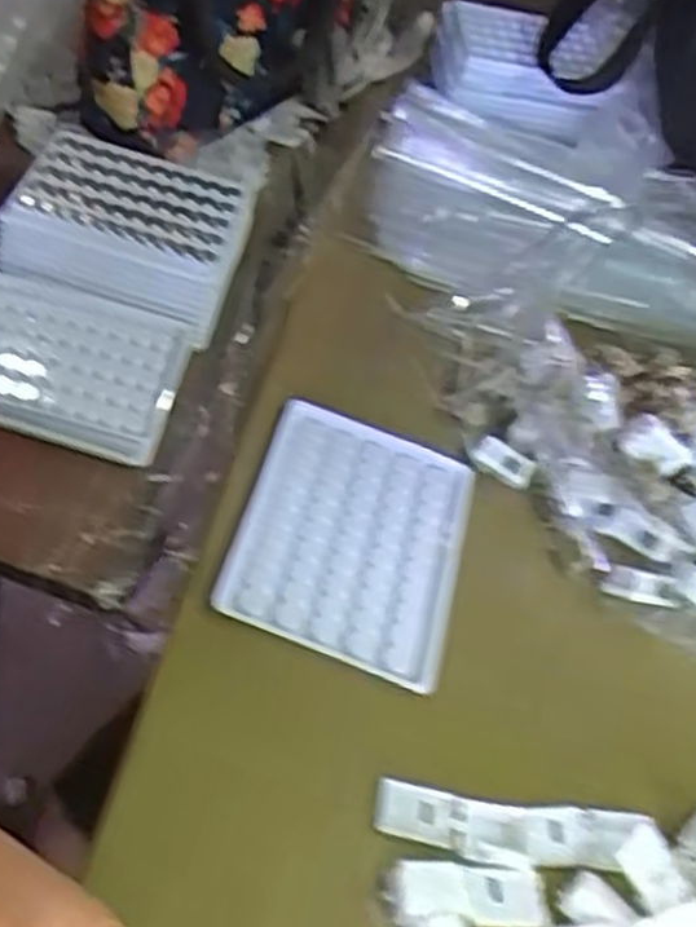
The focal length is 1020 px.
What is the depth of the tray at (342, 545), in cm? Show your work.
Opposite edges: (243, 510), (455, 590)
Actual size ≈ 10.2 cm
Size in pixels = √((455 − 243)² + (590 − 510)²) = 227 px
Depth = focal length × actual size / size in pixels = 1020 × 10.2 / 227 = 45.8 cm
